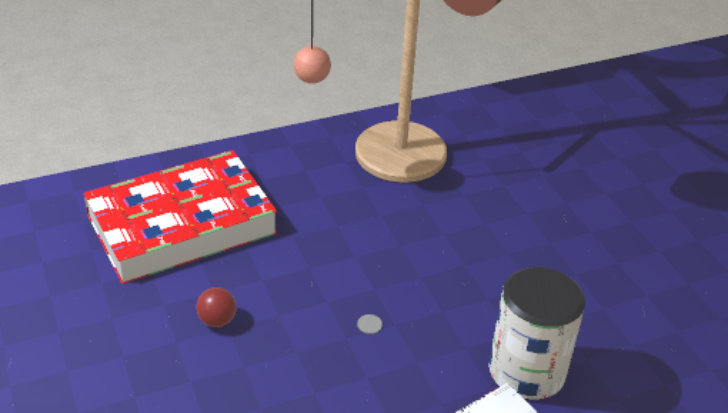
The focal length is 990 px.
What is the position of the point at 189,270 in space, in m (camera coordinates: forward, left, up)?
(1.057, 0.188, -0.069)

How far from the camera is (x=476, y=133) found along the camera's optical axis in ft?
4.16

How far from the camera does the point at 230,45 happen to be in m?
2.67

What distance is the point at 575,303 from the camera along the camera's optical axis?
0.89 m

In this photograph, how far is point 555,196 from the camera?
1.18 m

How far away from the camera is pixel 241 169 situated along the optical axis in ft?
3.74

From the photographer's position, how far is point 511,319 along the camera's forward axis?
89.2cm

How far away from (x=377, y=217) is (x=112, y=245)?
11.80 inches

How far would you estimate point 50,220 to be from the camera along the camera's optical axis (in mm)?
1108

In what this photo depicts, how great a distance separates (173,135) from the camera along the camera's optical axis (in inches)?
92.39

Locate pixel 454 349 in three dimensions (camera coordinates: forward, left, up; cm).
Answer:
(98.9, -9.0, -14.2)

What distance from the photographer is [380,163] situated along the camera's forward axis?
1.19 meters

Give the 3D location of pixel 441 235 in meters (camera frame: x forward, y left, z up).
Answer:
(1.118, -0.087, -0.032)
